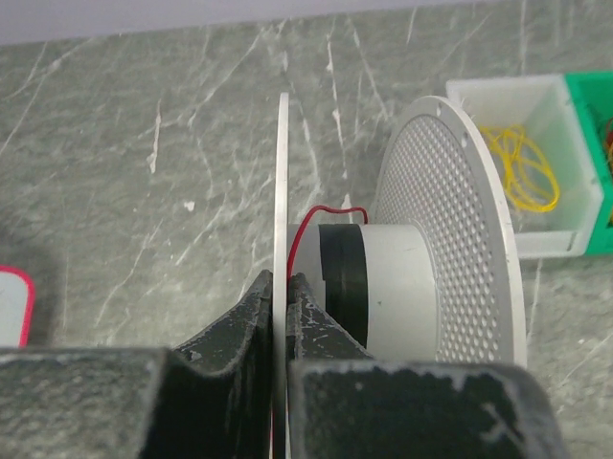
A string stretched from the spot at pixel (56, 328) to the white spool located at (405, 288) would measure 406 mm.
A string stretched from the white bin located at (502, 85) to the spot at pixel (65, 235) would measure 500 mm.
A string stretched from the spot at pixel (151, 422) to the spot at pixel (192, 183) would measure 470 mm.
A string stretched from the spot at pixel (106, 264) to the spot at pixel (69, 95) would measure 247 mm.
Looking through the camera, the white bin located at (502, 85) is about 424 mm away.
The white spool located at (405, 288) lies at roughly 163 mm from the camera.
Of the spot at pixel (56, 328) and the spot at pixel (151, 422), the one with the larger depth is the spot at pixel (56, 328).
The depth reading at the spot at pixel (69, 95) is 532 mm.
